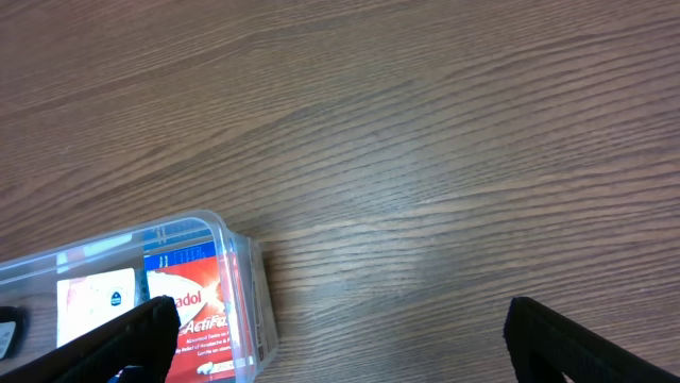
### Test item: indicate whether the container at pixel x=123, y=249 is located left or right of the gripper. Tell me briefly.
Left, that's it.

### How far does the hand have to reach forward to get level with the container? Tell me briefly.
Approximately 157 mm.

